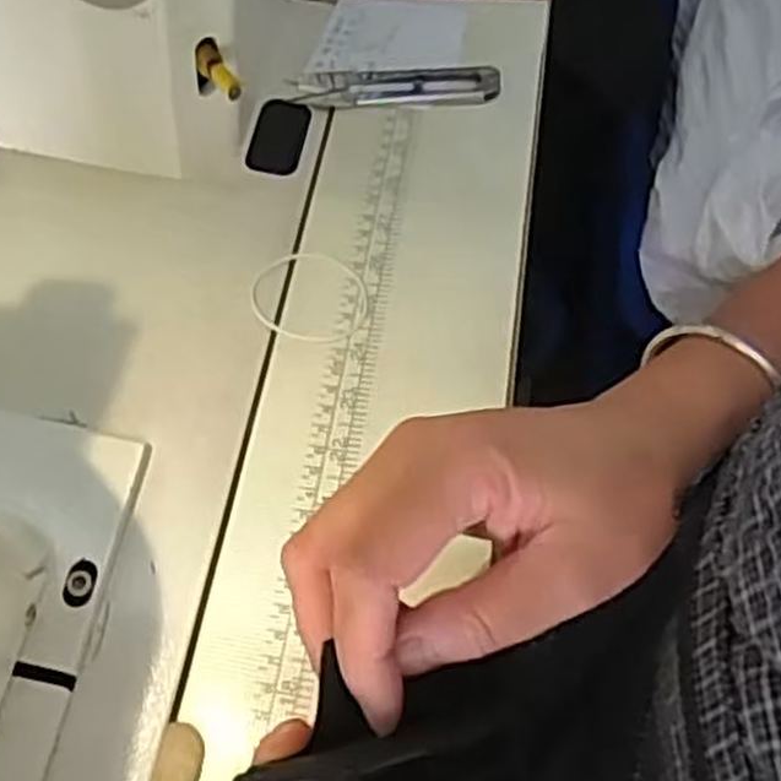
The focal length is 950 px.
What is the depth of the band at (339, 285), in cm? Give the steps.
Endpoints: (256, 320), (354, 269)
Actual size ≈ 5.3 cm
Size in pixels = sqrt((354 - 256)^2 + (320 - 269)^2) = 110 px
Depth = focal length * actual size / size in pixels = 950 * 5.3 / 110 = 45.8 cm
